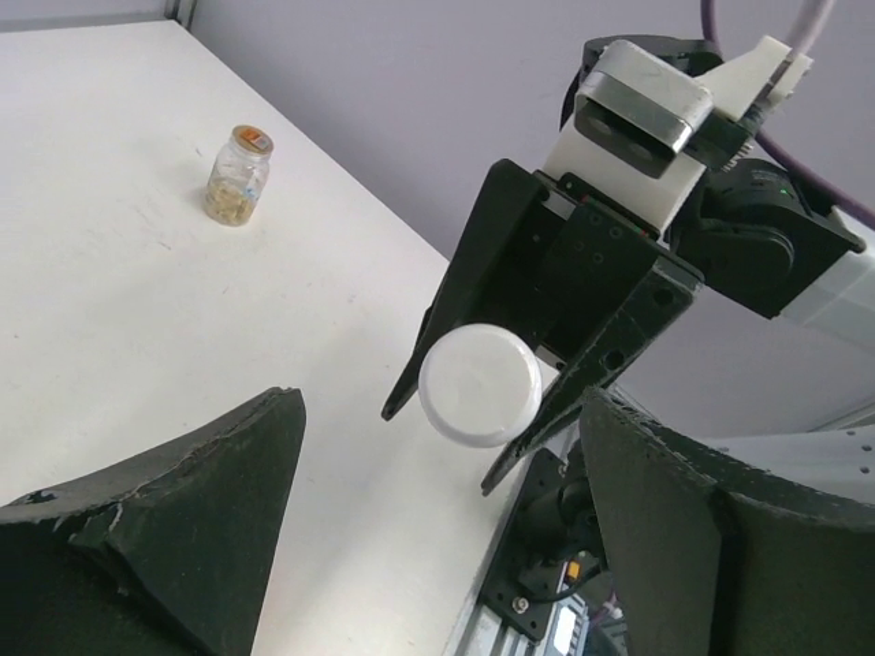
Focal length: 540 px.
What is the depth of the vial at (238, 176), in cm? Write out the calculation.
True size ≈ 10.1 cm
Edge pixels: (223, 222), (255, 128)
Apparent size = √((255 − 223)² + (222 − 128)²) = 99 px
Depth = focal length × true size ÷ apparent size = 540 × 10.1 ÷ 99 = 55.1 cm
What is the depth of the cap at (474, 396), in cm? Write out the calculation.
True size ≈ 4.4 cm
Edge pixels: (452, 440), (507, 331)
Apparent size = √((507 − 452)² + (440 − 331)²) = 122 px
Depth = focal length × true size ÷ apparent size = 540 × 4.4 ÷ 122 = 19.5 cm
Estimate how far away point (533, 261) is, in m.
0.26
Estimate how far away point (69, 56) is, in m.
0.57
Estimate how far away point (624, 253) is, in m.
0.23
